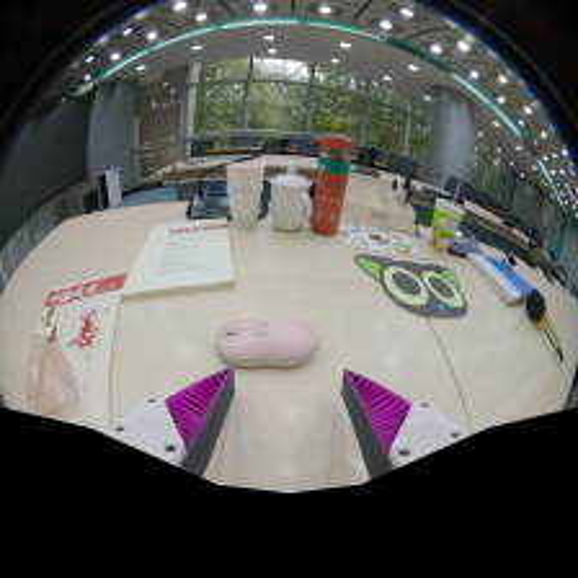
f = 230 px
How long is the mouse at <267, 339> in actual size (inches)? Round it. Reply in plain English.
Around 4 in long.
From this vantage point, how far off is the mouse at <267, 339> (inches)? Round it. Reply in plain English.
About 8 in.
